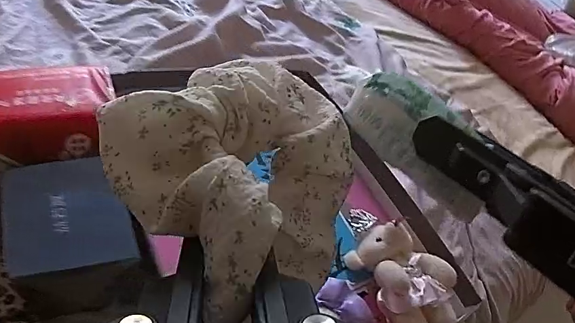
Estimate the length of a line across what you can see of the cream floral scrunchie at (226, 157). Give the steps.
Actual span ≈ 6.9 cm
Edges: (186, 85), (312, 288)
Span in pixels = √((312 − 186)² + (288 − 85)²) = 239 px
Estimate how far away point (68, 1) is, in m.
0.511
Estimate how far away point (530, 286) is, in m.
0.375
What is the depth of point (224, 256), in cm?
9.6
